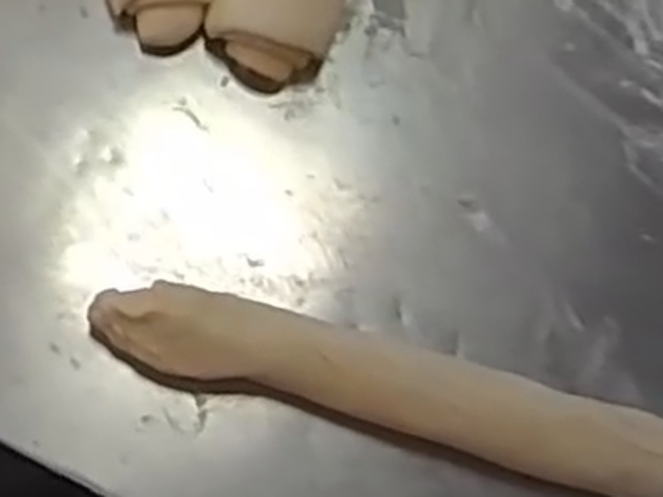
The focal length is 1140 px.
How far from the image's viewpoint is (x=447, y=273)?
1.994 ft

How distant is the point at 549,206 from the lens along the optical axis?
2.070 feet

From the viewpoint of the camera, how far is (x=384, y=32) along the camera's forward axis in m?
0.650

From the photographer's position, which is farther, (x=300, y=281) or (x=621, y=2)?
(x=621, y=2)

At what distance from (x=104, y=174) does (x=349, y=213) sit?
13.1cm

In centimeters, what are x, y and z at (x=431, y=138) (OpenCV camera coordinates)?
(5.3, -6.0, 62.8)

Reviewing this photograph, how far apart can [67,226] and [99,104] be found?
72 millimetres

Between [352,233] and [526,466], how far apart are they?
0.145 meters

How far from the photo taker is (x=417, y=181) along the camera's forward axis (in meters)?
0.618

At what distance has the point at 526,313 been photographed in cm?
60.8

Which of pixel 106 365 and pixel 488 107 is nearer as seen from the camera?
pixel 106 365

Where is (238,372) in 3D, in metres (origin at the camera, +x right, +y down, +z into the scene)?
(-0.046, 0.060, 0.553)

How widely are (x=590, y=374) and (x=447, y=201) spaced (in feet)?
0.373

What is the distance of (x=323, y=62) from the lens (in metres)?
0.640

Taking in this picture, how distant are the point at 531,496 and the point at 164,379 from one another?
7.30 inches

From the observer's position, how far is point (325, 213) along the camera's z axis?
606 mm

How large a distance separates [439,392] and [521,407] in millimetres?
39

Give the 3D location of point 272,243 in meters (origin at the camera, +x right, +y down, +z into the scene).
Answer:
(-0.032, -0.003, 0.594)

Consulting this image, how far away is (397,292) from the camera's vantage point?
0.602 metres

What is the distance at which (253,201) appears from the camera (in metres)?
0.601
